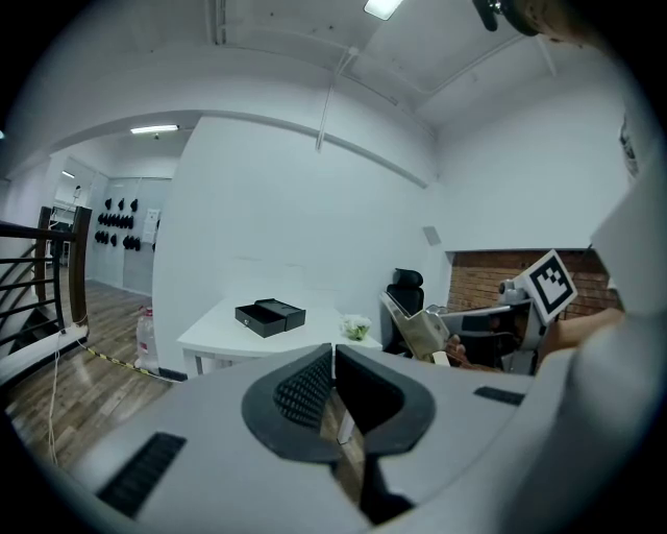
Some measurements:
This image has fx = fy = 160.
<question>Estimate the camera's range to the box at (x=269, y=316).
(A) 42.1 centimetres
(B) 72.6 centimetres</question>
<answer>(B)</answer>
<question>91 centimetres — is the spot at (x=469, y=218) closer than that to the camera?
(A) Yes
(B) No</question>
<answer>(B)</answer>
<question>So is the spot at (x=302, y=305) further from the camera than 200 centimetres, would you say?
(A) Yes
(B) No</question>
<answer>(B)</answer>
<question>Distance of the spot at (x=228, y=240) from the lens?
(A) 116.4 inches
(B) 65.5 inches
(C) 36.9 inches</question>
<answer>(C)</answer>
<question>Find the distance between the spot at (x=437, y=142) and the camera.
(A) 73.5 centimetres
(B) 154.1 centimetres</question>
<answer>(B)</answer>
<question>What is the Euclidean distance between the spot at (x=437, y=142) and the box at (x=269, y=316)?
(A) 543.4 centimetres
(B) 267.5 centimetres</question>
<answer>(B)</answer>
